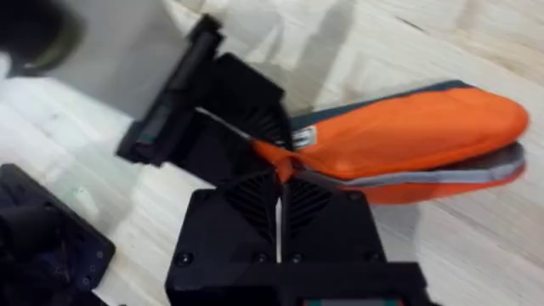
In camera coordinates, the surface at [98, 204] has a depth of 38.5 centimeters.
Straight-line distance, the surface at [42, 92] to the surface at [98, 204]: 16.5 centimeters.
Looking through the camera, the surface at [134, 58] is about 15.2 centimeters away.
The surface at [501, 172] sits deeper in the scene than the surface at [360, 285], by 11.5 centimeters.
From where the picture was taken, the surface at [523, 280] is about 27.9 centimeters away.
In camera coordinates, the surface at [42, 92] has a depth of 40.2 centimeters.
